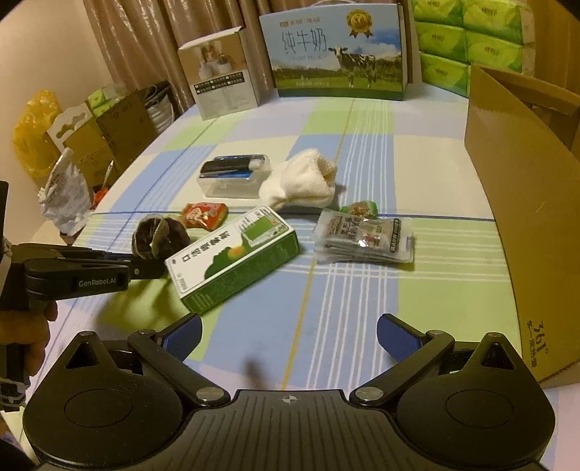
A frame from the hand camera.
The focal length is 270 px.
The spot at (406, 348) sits 10.0 cm from the camera.
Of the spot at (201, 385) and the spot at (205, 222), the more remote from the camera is the spot at (205, 222).
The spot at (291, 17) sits 37.3 cm from the camera.
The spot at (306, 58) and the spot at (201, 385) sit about 56.1 cm from each other.
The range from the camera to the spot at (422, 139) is 33.6 cm.
